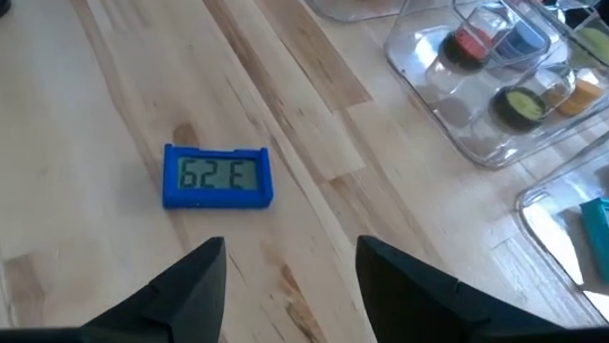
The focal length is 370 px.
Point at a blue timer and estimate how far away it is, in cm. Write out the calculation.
Position in the image: (212, 179)
Endpoints: (163, 176), (271, 176)
Size in pixels = 271 − 163 = 108 px
True size ≈ 6.1 cm
Depth = focal length × true size / size in pixels = 370 × 6.1 / 108 = 20.9 cm
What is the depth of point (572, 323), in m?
0.231
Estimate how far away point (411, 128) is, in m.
0.285
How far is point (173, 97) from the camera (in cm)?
24.8
